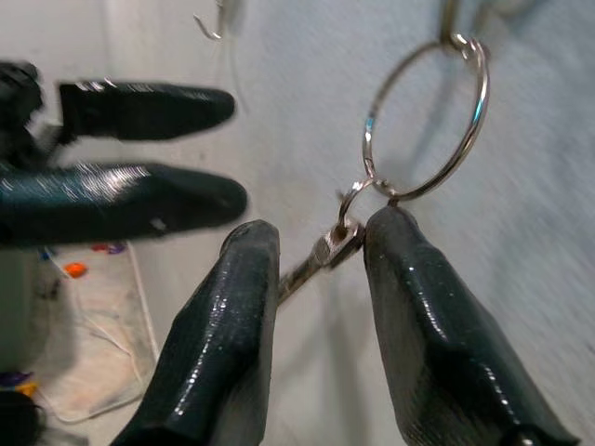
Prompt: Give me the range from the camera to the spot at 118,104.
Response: 167 millimeters

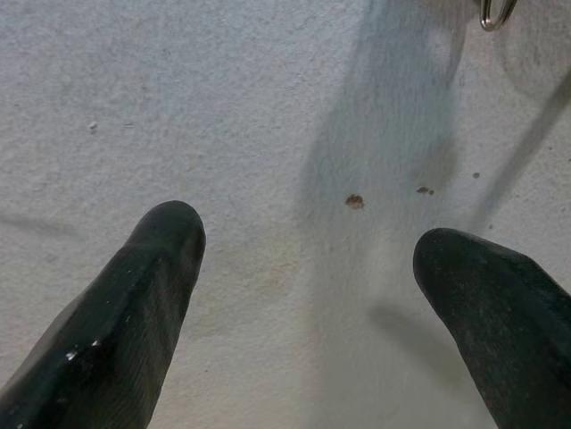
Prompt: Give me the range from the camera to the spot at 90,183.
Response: 138 millimeters

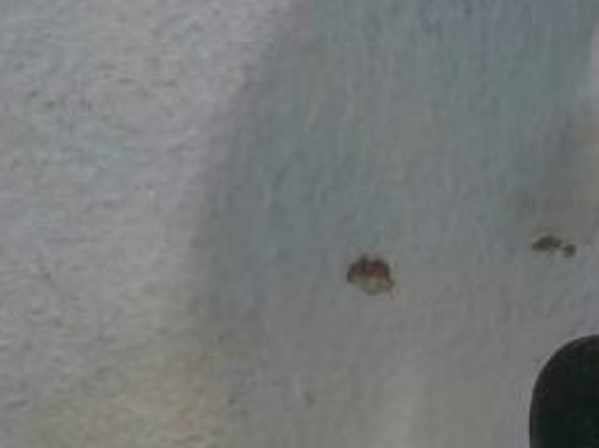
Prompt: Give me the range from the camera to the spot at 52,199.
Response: 145 millimeters

